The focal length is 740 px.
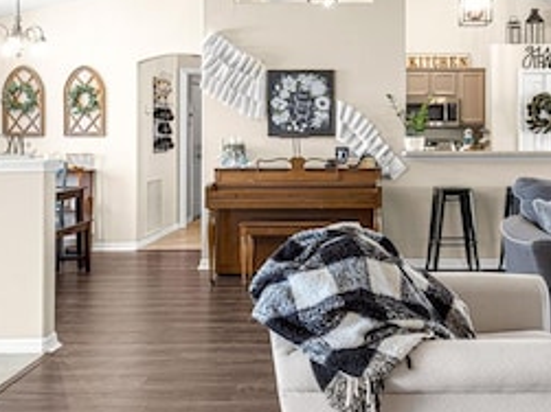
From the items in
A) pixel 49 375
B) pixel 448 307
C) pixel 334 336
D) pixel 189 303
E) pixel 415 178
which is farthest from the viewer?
pixel 415 178

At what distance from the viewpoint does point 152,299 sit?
5395 mm

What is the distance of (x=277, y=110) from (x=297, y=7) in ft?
2.97

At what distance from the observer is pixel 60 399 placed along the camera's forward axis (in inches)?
136

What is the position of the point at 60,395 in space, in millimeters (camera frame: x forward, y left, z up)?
(3515, 937, -828)

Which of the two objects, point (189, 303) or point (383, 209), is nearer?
point (189, 303)

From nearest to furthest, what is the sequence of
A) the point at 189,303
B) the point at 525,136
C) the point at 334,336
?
1. the point at 334,336
2. the point at 189,303
3. the point at 525,136

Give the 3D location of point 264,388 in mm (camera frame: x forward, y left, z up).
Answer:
(3441, 34, -812)

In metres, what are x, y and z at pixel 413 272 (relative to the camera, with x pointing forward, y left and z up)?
(2.33, -0.44, -0.21)

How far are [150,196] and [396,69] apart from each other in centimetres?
318

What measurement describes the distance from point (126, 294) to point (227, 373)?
80.7 inches

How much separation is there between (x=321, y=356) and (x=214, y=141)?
4822 mm

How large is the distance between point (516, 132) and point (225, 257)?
429 centimetres

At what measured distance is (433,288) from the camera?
2.39 m

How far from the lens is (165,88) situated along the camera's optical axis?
8377 mm

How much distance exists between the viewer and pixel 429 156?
20.1 ft

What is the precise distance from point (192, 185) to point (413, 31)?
344 cm

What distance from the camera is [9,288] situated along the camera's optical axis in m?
4.15

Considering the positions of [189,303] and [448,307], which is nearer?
[448,307]

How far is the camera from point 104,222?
762 cm

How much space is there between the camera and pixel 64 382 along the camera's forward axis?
3688mm

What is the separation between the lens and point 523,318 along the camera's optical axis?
8.92ft

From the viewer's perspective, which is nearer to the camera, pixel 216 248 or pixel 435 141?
pixel 216 248
